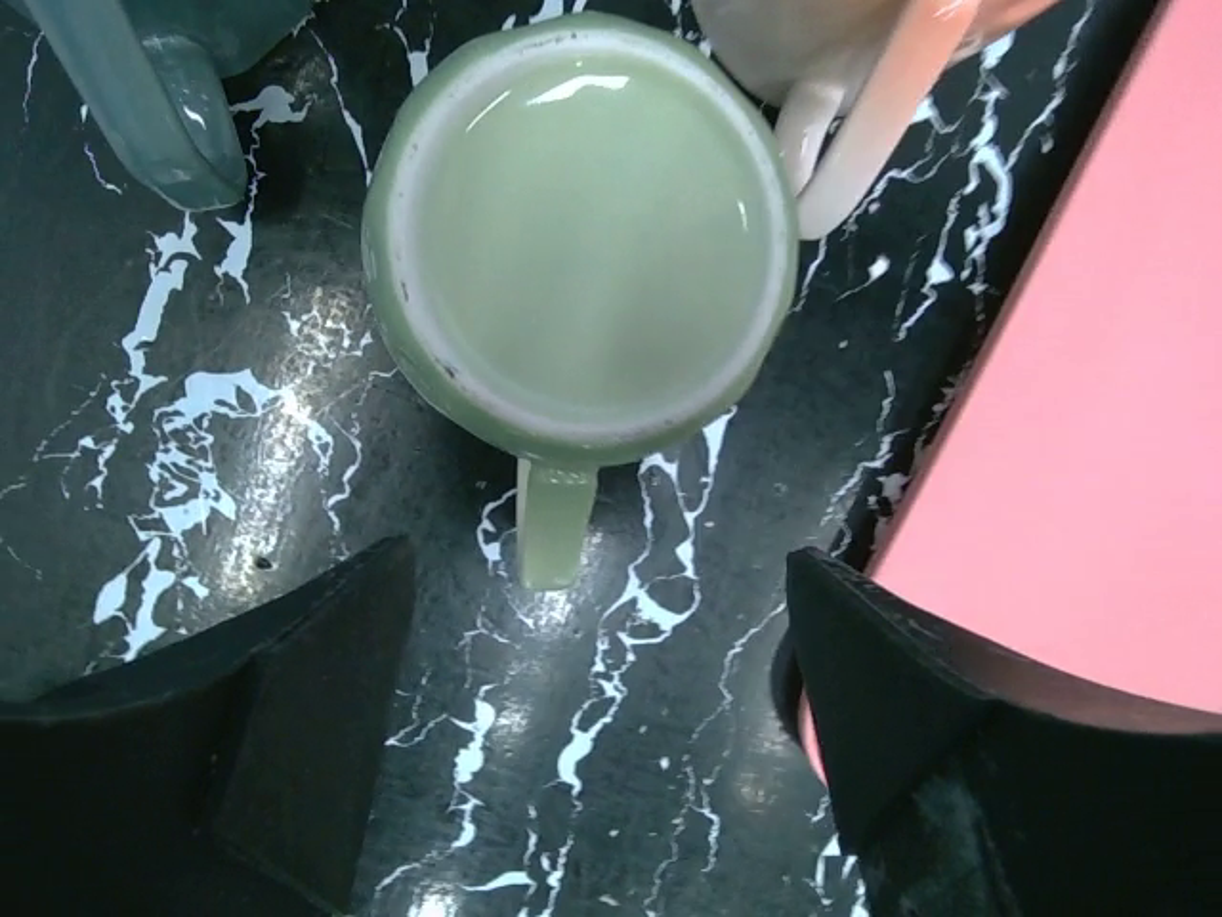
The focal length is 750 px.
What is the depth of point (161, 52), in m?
0.165
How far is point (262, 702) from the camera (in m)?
0.083
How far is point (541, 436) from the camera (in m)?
0.136
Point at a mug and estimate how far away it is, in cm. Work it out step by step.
Pixel: (579, 224)
Edge pixels: (467, 44), (691, 435)
Span in pixels = √((691 − 467)² + (435 − 44)²) = 451 px
Actual span ≈ 7.7 cm
Distance from the camera = focal length × actual span / span in pixels = 750 × 7.7 / 451 = 12.8 cm
